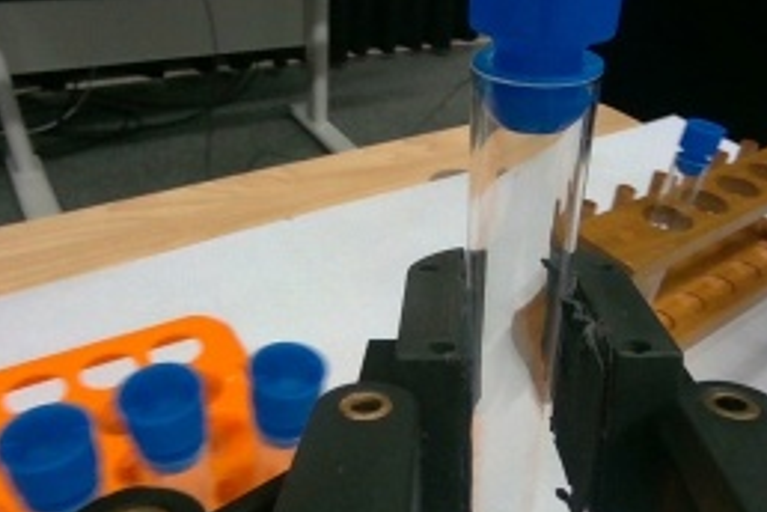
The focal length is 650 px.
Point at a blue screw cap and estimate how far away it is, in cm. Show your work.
Position in the image: (289, 364)
Edge pixels: (288, 343), (288, 445)
Apparent size = 445 - 343 = 102 px
Real size: about 2.2 cm
Distance = focal length * real size / apparent size = 650 * 2.2 / 102 = 14.0 cm
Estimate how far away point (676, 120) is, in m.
0.609
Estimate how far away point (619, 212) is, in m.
0.276
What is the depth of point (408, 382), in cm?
7.6
